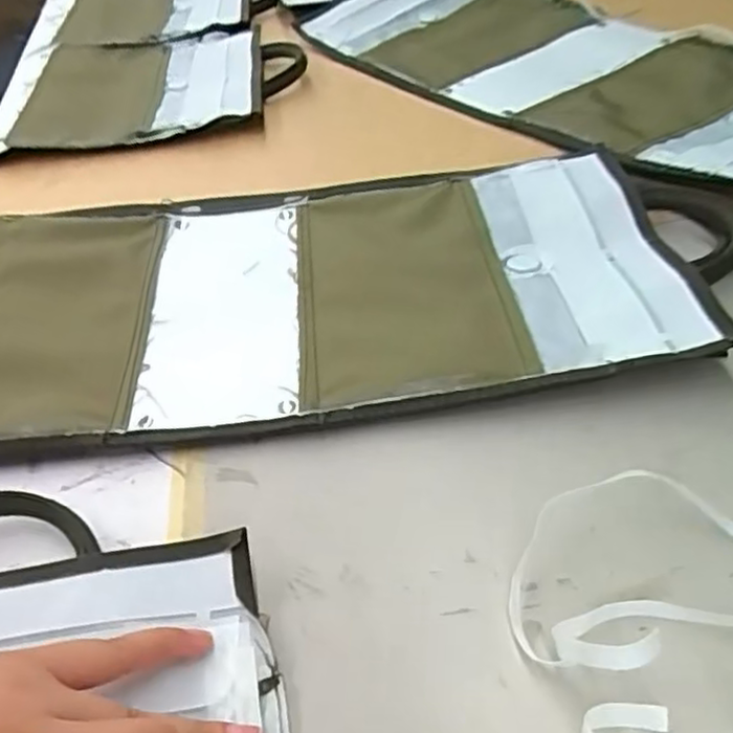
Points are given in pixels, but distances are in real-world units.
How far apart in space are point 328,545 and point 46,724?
0.135m

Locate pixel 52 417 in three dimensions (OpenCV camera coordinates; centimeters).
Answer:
(-16.1, 2.7, 37.1)

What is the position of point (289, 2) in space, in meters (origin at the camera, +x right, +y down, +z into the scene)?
(-0.089, -0.418, 0.901)

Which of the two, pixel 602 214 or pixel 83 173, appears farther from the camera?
pixel 83 173

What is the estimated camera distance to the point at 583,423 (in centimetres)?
35.3

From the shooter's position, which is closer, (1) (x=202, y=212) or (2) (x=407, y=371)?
(2) (x=407, y=371)

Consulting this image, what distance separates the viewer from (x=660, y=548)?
29.9cm

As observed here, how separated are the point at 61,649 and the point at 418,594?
0.139 m

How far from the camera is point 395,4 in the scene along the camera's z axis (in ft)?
2.675

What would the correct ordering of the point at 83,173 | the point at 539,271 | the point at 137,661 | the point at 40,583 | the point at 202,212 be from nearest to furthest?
1. the point at 137,661
2. the point at 40,583
3. the point at 539,271
4. the point at 202,212
5. the point at 83,173

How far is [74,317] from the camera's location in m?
0.447

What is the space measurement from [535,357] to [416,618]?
5.88 inches

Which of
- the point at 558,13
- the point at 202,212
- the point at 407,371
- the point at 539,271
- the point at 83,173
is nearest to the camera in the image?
the point at 407,371

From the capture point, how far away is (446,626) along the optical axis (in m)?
0.283

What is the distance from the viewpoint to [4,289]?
1.531 feet

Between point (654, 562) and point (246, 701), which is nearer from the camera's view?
point (246, 701)

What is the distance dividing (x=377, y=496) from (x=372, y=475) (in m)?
0.013

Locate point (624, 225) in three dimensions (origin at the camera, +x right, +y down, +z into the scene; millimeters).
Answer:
(159, -85, 461)

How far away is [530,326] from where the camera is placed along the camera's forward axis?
15.36 inches

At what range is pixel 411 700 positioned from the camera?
261mm

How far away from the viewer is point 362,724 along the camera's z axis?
256 mm

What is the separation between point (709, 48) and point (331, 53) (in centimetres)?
35.2

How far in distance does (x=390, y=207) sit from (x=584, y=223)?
5.13 inches
